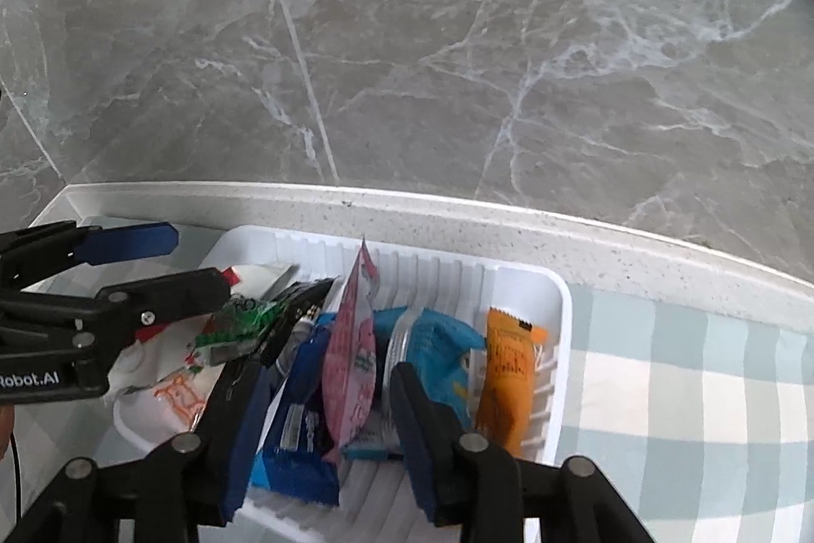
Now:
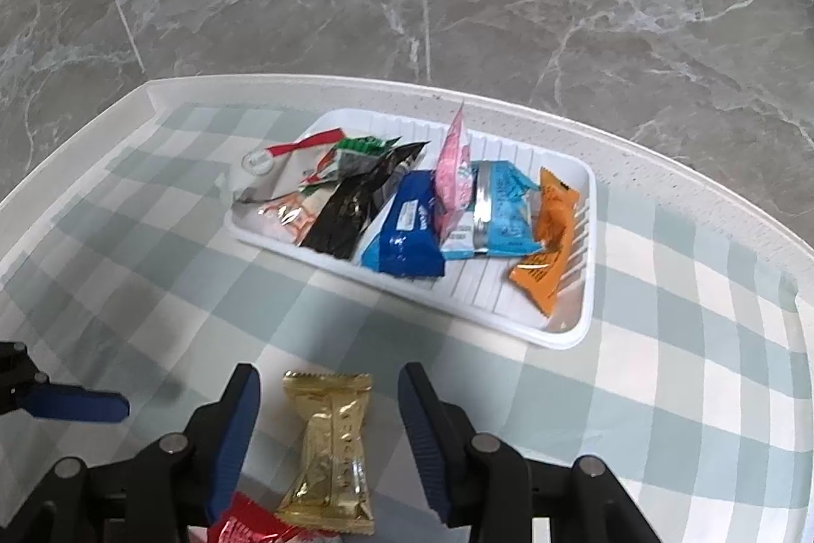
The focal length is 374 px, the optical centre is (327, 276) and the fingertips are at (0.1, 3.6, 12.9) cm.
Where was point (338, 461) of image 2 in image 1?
out of view
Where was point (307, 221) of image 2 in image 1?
[197, 407]
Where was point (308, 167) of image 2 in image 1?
[189, 341]
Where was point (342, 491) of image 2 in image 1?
out of view
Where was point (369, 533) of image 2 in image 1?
out of view
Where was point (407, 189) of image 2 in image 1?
[299, 374]
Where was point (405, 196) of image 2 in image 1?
[294, 391]
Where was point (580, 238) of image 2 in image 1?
[541, 406]
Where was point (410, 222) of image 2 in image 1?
[295, 439]
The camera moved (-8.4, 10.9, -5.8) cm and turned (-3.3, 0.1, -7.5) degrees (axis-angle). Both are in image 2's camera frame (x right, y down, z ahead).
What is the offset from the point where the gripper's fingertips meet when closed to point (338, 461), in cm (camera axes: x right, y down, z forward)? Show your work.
In image 1: out of view, so can't triangulate
Estimated depth ≈ 17.4 cm
Right of the camera ≈ 0.6 cm
Down from the camera ≈ 9.4 cm
Offset = (right, down, depth) − fingertips = (0.6, 9.4, 17.4) − (0.1, 3.6, 12.9) = (0.5, 5.8, 4.5) cm
Between the fingers? no
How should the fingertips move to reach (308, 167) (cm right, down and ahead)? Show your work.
In image 1: (189, 341)
Lens distortion: small
Without the rotation = (189, 341) rotated by (3.3, -0.1, 7.5) degrees = (183, 301)
Disparity in y = 301 − 167 = 134 px
Pixels from centre = 301 − 276 = 25 px
Depth = (focal length × move down − pixels from centre × move ahead) ÷ disparity = (374 × 10.9 − 25 × (-5.8)) ÷ 134 = (4076.6 − (-145)) ÷ 134 = 4221.6 ÷ 134 = 31.5 cm
Right of the camera ≈ -1.7 cm
Down from the camera ≈ -9.5 cm
Offset = (right, down, depth) − fingertips = (-1.7, -9.5, 31.5) − (0.1, 3.6, 12.9) = (-1.8, -13.1, 18.6) cm
Between the fingers? no
